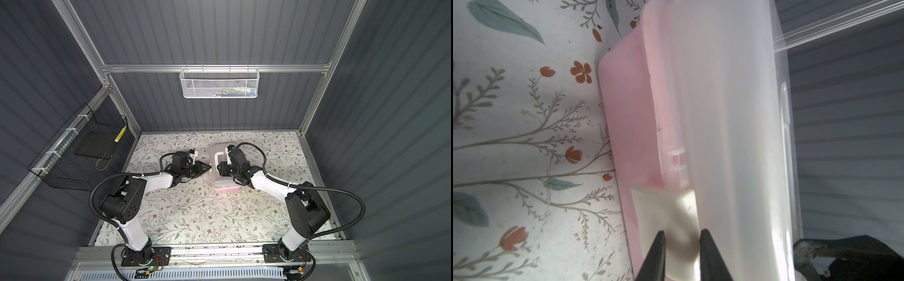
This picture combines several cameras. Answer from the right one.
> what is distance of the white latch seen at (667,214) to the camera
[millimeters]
I'd say 94 millimeters.
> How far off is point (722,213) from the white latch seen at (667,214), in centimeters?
Looks like 3.0 centimeters.
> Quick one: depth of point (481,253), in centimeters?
Looks like 8.9 centimeters.
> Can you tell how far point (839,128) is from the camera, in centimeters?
That's 53.4 centimeters.
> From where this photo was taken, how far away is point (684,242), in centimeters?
Looks like 9.1 centimeters.
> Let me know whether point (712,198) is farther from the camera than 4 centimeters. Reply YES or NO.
YES
